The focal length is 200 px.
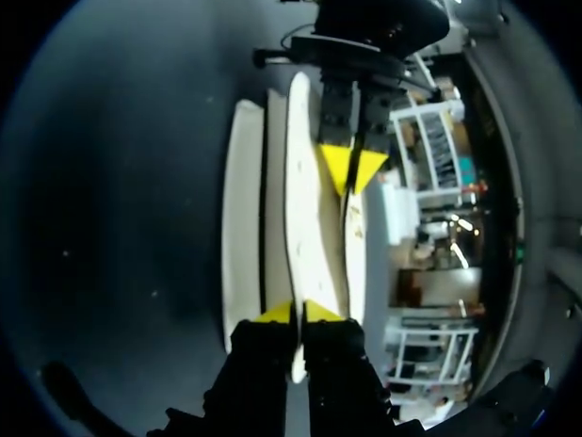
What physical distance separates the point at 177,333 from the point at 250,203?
10.0 centimetres

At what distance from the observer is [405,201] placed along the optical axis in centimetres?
152.4

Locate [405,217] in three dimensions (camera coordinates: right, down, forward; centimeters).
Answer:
(98.6, -1.8, 152.8)

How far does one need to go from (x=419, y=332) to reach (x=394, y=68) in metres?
3.522

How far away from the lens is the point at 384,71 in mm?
98

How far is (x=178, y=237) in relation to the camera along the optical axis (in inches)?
3.94

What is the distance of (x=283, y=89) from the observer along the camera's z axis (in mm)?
194

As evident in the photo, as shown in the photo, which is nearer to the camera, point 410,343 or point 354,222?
point 354,222

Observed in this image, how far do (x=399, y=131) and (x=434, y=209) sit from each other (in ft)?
5.290

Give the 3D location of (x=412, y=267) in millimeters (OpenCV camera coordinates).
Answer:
(2993, 1177, 4160)

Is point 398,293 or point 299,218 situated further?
point 398,293

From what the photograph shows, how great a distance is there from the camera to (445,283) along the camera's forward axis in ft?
11.357

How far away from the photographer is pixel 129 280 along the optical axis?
2.88 inches

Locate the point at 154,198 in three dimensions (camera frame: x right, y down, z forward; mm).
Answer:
(-74, -12, 90)

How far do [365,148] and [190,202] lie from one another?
0.120 meters

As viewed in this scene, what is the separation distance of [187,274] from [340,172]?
120 mm

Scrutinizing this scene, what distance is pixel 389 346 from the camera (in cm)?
284.9

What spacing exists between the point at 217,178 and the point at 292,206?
0.192ft

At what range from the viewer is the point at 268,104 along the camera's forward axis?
0.554 feet

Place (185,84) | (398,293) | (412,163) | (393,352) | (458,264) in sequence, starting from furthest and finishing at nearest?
(398,293) → (458,264) → (393,352) → (412,163) → (185,84)

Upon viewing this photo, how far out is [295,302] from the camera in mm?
94

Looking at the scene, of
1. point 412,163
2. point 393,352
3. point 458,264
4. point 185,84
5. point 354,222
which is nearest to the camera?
point 185,84

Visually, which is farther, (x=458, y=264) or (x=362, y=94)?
(x=458, y=264)
